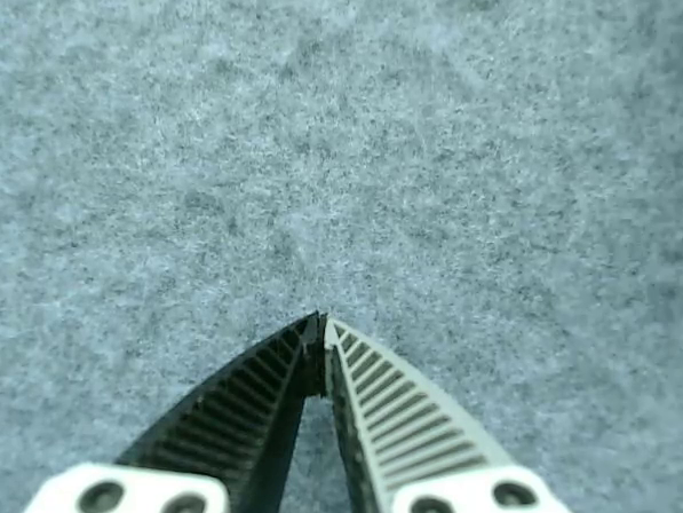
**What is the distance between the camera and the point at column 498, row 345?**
0.136 m

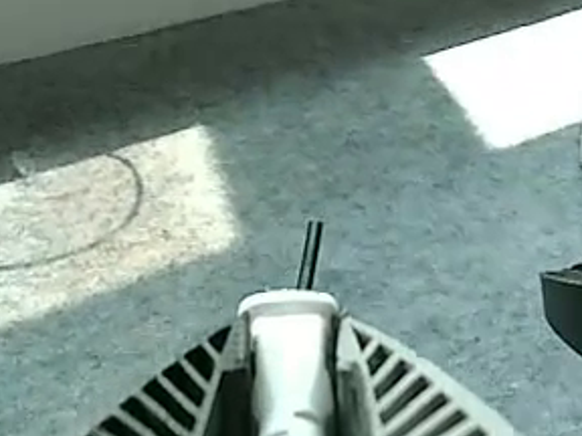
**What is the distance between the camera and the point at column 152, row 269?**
0.349 m

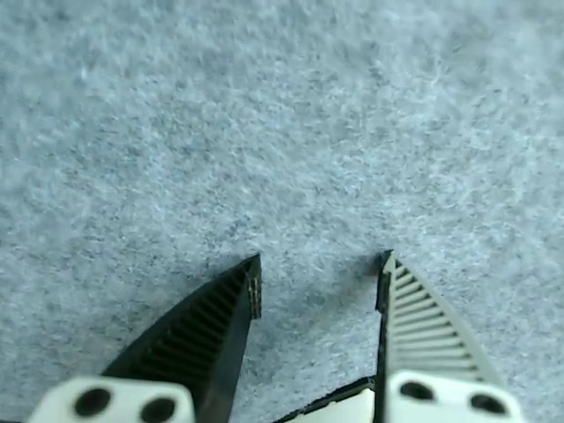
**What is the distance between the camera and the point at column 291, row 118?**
0.119 m

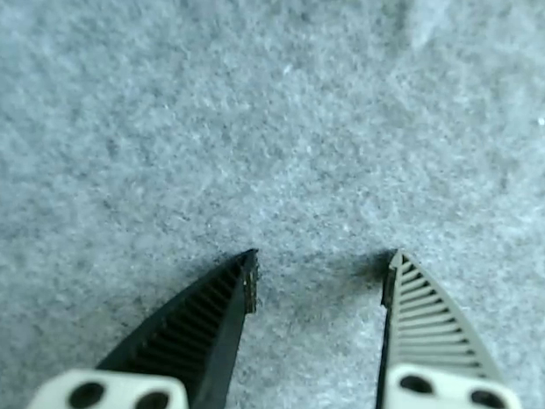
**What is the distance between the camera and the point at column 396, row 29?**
0.114 m

